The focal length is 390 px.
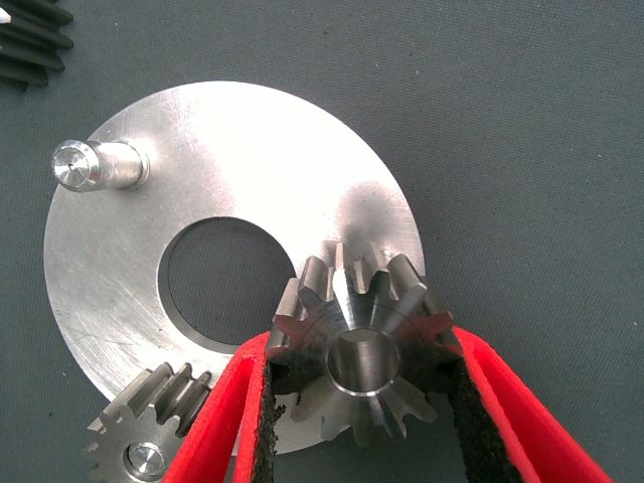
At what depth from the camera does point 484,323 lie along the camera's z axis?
139 mm

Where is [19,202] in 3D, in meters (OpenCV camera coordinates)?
(-0.116, -0.017, 0.145)

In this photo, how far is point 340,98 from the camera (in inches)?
5.06

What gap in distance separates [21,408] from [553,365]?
215mm

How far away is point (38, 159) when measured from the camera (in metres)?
0.141

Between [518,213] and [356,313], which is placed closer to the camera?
[356,313]

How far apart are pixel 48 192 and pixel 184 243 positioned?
0.055 meters

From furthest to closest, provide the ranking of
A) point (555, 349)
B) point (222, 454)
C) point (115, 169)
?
point (555, 349) > point (115, 169) > point (222, 454)

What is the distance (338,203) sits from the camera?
129 millimetres

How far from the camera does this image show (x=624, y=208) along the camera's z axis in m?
0.129

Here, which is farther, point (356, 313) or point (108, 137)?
point (108, 137)

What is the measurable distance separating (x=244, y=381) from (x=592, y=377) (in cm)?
13.0

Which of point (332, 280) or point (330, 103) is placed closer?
point (332, 280)

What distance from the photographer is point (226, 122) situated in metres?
0.126

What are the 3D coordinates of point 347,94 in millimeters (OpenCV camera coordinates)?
(7, -51, 128)

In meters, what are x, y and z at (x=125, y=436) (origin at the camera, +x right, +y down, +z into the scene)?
(-0.065, 0.061, 0.124)

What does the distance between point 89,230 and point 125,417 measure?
0.066 meters

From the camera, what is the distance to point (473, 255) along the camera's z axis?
5.31 inches

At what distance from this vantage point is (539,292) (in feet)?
0.446

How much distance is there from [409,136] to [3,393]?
195 millimetres

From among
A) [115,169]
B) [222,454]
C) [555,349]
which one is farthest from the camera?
[555,349]

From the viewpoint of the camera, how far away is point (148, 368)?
0.488 feet

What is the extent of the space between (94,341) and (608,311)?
0.190 m
